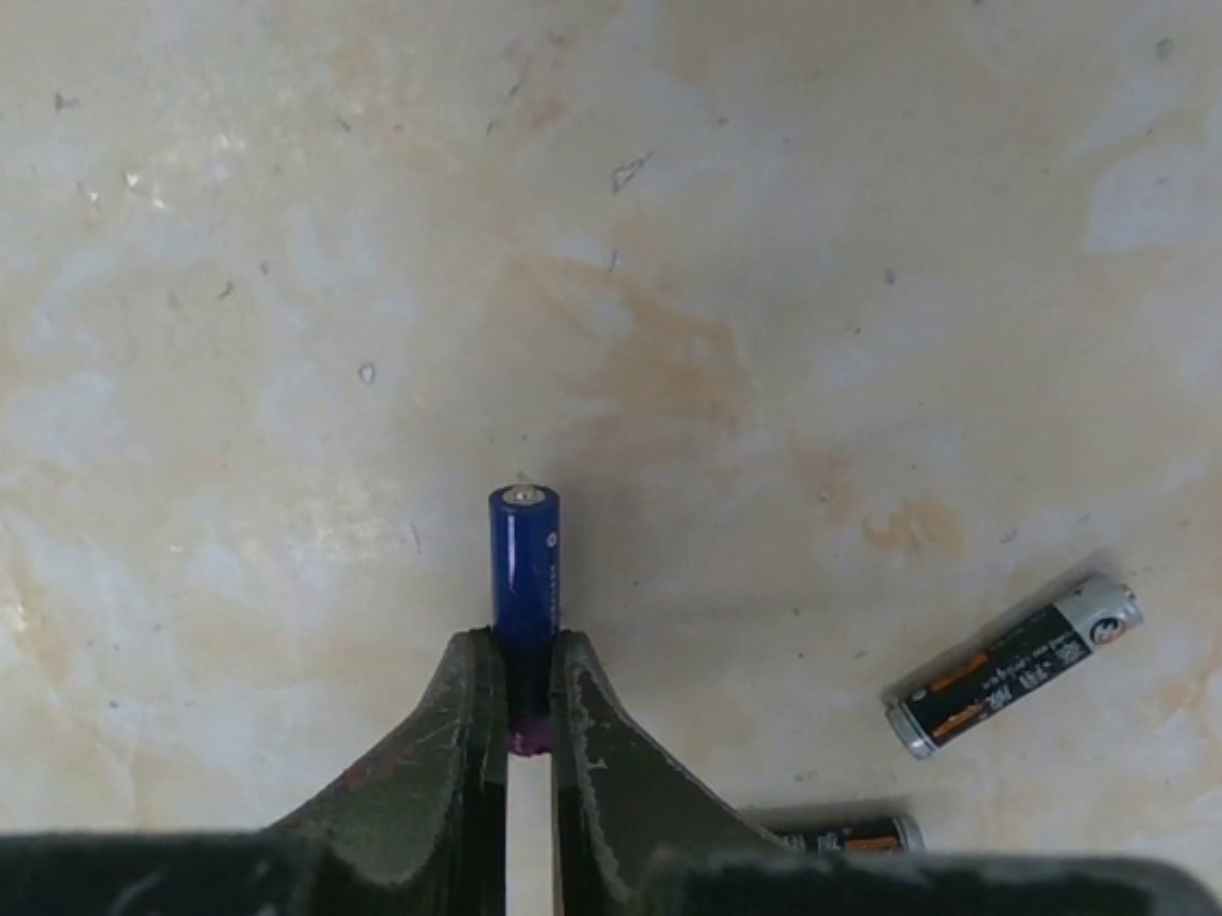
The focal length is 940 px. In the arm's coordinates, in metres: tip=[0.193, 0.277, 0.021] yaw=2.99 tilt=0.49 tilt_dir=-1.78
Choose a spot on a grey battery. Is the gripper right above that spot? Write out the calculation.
Grey battery: at (1012, 667)
Spot straight below the gripper: (528, 631)
Error right in the image ≈ 0.078 m
Error up in the image ≈ -0.002 m
Image right, in the arm's axes = (cos(yaw), sin(yaw)) = (cos(2.99), sin(2.99)) = (-0.989, 0.151)
Image up, in the arm's axes = (-sin(yaw), cos(yaw)) = (-0.151, -0.989)
Move = error right × image right + error up × image up = 0.078 × (-0.989, 0.151) + (-0.002) × (-0.151, -0.989) = (-0.077, 0.014) m
Target = tip + move = (0.193, 0.277) + (-0.077, 0.014) = (0.116, 0.291) m
Length of the move = √((-0.077)² + 0.014²) = 0.078 m
Lined up (within 0.02 m)? 0.078 ≥ 0.02, so no
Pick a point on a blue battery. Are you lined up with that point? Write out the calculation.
Blue battery: at (524, 561)
Spot straight below the gripper: (528, 631)
Error right in the image ≈ -0.001 m
Error up in the image ≈ 0.019 m
Image right, in the arm's axes = (cos(yaw), sin(yaw)) = (cos(2.99), sin(2.99)) = (-0.989, 0.151)
Image up, in the arm's axes = (-sin(yaw), cos(yaw)) = (-0.151, -0.989)
Move = error right × image right + error up × image up = -0.001 × (-0.989, 0.151) + 0.019 × (-0.151, -0.989) = (-0.002, -0.019) m
Target = tip + move = (0.193, 0.277) + (-0.002, -0.019) = (0.191, 0.258) m
Length of the move = √((-0.002)² + (-0.019)²) = 0.019 m
Lined up (within 0.02 m)? 0.019 < 0.02, so yes
